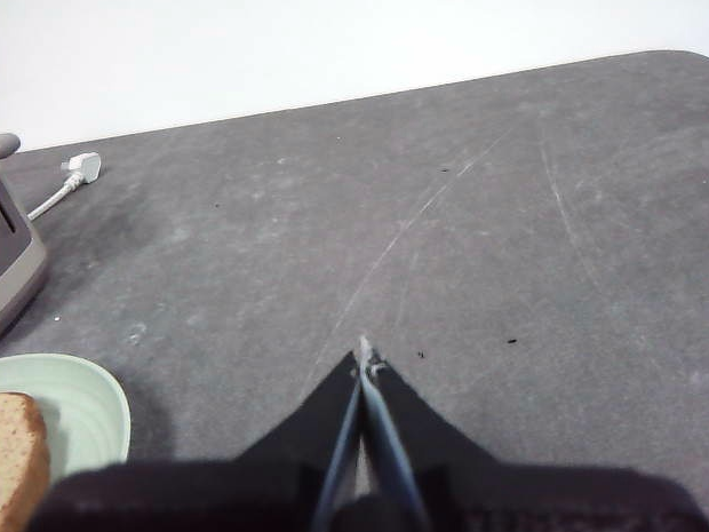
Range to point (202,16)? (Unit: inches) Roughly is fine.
about 27 inches

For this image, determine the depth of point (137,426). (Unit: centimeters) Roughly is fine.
about 29 centimeters

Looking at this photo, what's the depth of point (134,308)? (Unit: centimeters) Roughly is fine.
about 38 centimeters

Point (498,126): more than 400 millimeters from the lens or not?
yes

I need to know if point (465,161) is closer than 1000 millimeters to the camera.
yes

